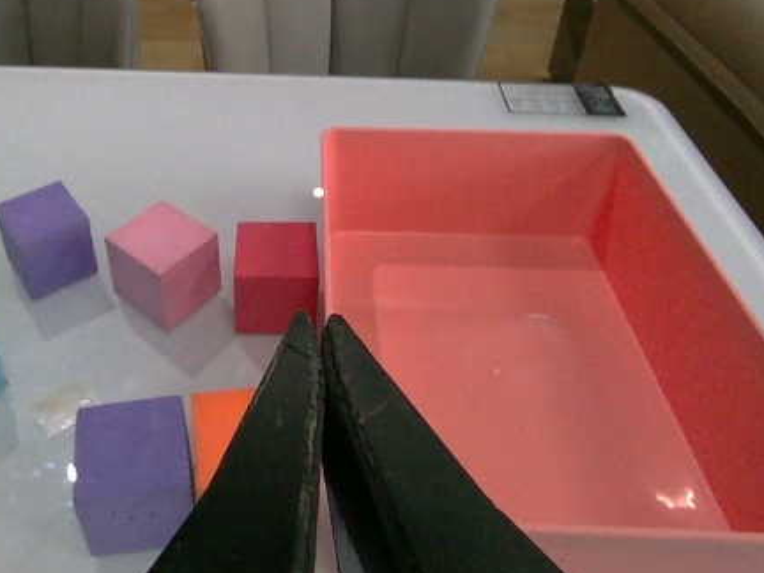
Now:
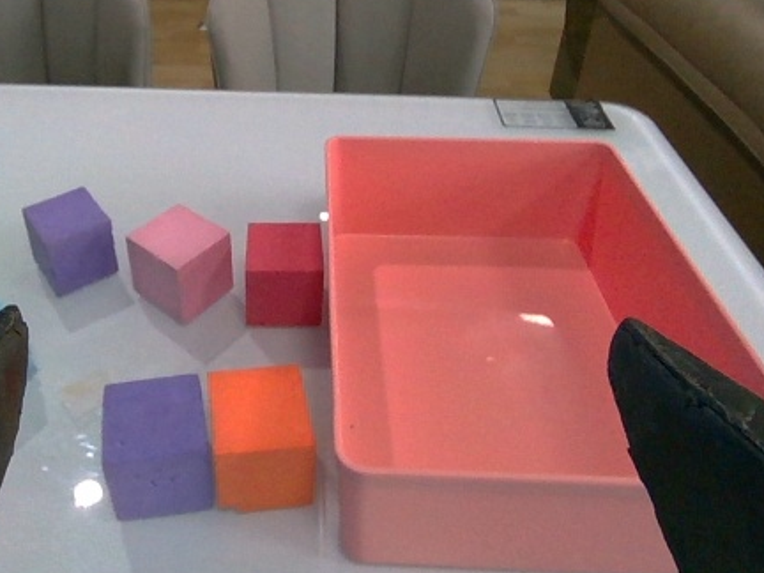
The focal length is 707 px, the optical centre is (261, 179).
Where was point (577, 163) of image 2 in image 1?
[592, 156]
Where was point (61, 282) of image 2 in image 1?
[35, 285]
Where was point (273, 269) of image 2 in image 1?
[263, 274]
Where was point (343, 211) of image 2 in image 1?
[340, 207]
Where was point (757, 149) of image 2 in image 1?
out of view
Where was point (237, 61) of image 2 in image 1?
[228, 39]
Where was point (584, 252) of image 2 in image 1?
[597, 250]
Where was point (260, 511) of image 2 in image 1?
hidden
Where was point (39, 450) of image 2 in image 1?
[8, 474]
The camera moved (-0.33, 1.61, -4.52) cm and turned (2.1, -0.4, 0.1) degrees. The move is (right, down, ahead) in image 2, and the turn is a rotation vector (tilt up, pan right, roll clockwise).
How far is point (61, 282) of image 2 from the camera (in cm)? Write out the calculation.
Match in image 1: (35, 285)
Lens distortion: small
With the camera's turn undone = (35, 285) rotated by (-2.1, 0.4, -0.1) degrees = (39, 312)
Disparity in y = 312 - 282 = 30 px
Pixels from centre = 312 - 179 = 133 px
Depth = (focal length * move down - pixels from centre * move ahead) / disparity = (707 * 1.61 - 133 * (-4.52)) / 30 = (1138.27 - (-601.16)) / 30 = 1739.43 / 30 = 58.0 cm
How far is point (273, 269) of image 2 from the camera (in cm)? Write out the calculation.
Match in image 1: (263, 274)
Lens distortion: small
With the camera's turn undone = (263, 274) rotated by (-2.1, 0.4, -0.1) degrees = (268, 301)
Disparity in y = 301 - 269 = 32 px
Pixels from centre = 301 - 179 = 122 px
Depth = (focal length * move down - pixels from centre * move ahead) / disparity = (707 * 1.61 - 122 * (-4.52)) / 32 = (1138.27 - (-551.44)) / 32 = 1689.71 / 32 = 52.8 cm
